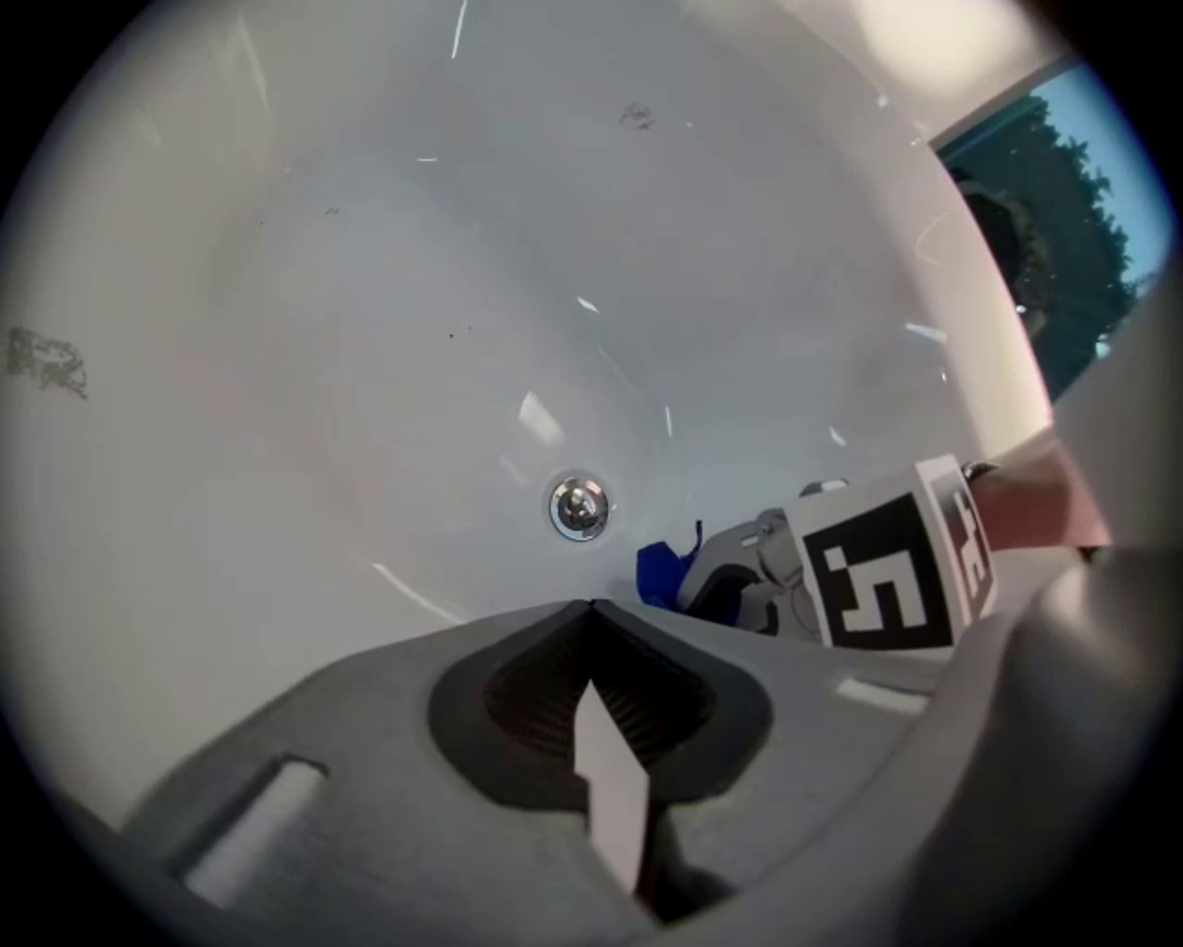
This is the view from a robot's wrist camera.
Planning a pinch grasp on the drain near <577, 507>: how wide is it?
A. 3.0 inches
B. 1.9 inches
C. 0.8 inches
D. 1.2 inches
A.
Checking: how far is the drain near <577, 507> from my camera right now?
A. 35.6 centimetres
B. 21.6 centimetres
A.
